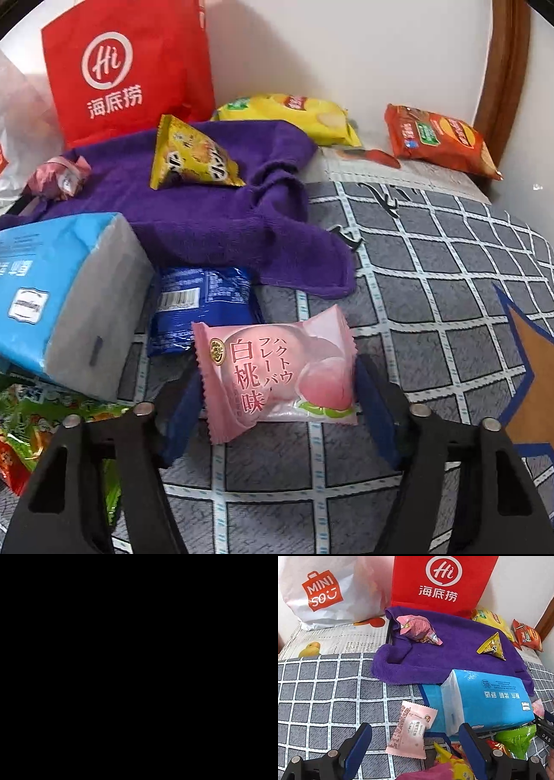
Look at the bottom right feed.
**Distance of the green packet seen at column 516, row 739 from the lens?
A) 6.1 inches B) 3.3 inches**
A

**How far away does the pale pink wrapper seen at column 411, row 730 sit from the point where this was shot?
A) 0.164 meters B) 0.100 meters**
A

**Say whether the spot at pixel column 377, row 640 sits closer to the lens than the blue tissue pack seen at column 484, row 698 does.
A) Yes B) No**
B

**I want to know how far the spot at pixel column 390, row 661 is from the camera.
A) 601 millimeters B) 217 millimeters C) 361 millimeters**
B

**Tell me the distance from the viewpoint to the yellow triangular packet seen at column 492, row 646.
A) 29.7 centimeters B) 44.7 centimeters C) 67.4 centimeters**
A

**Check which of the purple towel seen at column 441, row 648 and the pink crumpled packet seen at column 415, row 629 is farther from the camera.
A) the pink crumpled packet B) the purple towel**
B

